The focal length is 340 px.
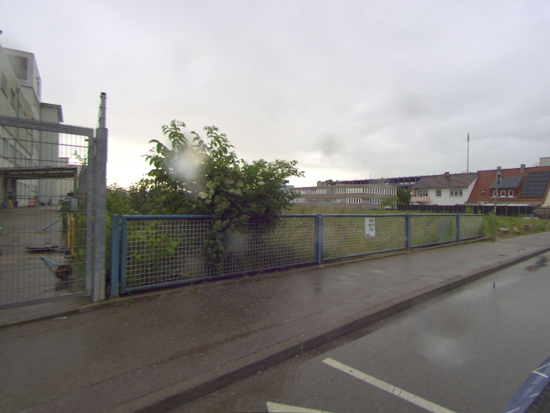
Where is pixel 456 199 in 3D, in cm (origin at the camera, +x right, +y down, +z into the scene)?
(3440, -123, 6545)

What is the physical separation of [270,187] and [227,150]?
1.04 meters

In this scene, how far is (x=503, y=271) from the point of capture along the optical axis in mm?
8010

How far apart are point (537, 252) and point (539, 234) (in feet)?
35.4

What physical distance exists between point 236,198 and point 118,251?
6.80 ft

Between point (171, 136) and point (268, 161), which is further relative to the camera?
point (268, 161)

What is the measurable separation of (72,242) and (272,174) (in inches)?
131

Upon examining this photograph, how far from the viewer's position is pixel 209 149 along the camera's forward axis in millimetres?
6077

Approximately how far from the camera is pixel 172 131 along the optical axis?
564cm

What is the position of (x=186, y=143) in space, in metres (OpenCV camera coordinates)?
(-1.49, -1.02, 5.71)

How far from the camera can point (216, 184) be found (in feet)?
18.3

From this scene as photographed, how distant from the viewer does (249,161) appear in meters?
6.14

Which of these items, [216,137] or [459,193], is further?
[459,193]

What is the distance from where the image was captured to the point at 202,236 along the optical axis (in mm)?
5480

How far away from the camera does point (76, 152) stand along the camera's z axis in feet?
77.8

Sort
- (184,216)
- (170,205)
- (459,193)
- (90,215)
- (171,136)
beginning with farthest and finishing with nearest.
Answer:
(459,193)
(170,205)
(171,136)
(184,216)
(90,215)

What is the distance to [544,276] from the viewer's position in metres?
7.66

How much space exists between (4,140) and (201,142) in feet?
105

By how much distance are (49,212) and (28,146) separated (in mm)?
49783

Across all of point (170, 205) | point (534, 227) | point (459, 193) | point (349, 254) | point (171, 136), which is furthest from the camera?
point (459, 193)

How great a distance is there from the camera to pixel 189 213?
217 inches

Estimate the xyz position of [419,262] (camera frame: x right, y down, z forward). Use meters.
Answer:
(3.44, 1.27, 8.21)
